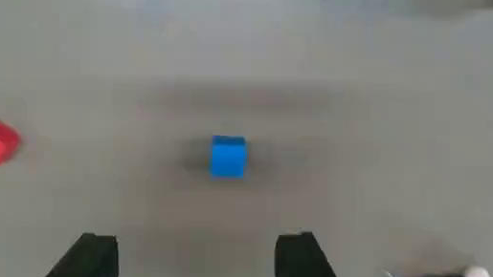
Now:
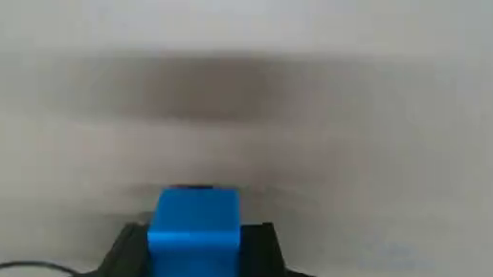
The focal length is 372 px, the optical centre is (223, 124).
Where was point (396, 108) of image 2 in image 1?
[288, 87]
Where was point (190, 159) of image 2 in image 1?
[203, 109]
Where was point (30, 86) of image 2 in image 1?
[138, 79]
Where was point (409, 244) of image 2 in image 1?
[299, 147]
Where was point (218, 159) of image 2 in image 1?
[215, 109]
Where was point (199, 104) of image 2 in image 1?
[207, 86]
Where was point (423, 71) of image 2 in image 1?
[297, 71]
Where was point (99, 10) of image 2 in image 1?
[167, 48]
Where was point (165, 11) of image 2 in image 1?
[193, 49]
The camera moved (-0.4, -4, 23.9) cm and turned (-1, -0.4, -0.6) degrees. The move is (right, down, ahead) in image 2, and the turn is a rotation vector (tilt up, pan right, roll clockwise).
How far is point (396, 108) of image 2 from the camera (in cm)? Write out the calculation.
In image 1: (288, 87)
Lens distortion: small
With the camera's turn undone = (288, 87) rotated by (1, 0.4, 0.6) degrees = (291, 81)
Parallax in x = 291 - 396 = -105 px
Pixels from centre = 291 - 223 = 68 px
Depth = (focal length * move right - pixels from centre * move ahead) / parallax = (372 * (-0.4) - 68 * 23.9) / (-105) = (-148.8 - 1625.2) / (-105) = -1774 / (-105) = 16.9 cm
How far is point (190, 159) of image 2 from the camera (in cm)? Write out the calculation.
In image 1: (203, 109)
Lens distortion: small
With the camera's turn undone = (203, 109) rotated by (1, 0.4, 0.6) degrees = (206, 102)
Parallax in y = 102 - 159 = -57 px
Pixels from centre = 102 - 124 = -22 px
Depth = (focal length * move down - pixels from centre * move ahead) / parallax = (372 * (-4) - (-22) * 23.9) / (-57) = (-1488 - (-525.8)) / (-57) = -962.2 / (-57) = 16.9 cm
